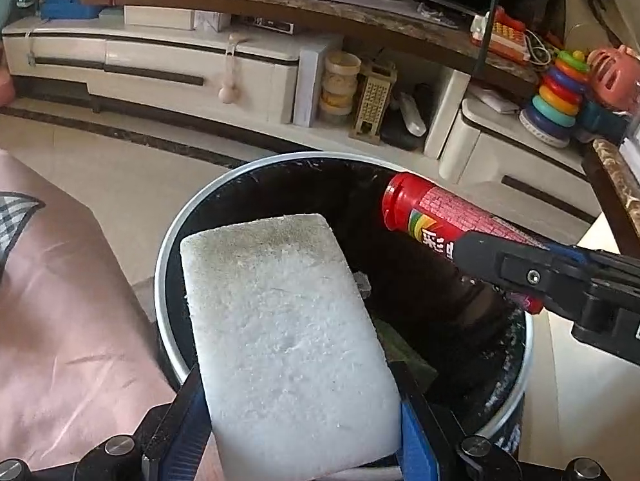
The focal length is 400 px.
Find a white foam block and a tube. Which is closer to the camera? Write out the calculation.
White foam block: at (287, 343), depth ≈ 9.9 cm
Tube: at (435, 218), depth ≈ 17.0 cm
Comparison: 9.9 < 17.0
Answer: white foam block
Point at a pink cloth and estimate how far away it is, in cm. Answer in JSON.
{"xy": [71, 298], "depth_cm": 18.4}
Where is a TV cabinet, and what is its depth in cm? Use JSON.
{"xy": [187, 66], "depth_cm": 93.6}
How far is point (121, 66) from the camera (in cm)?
98.5
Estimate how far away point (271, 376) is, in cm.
9.4
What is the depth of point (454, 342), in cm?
25.0
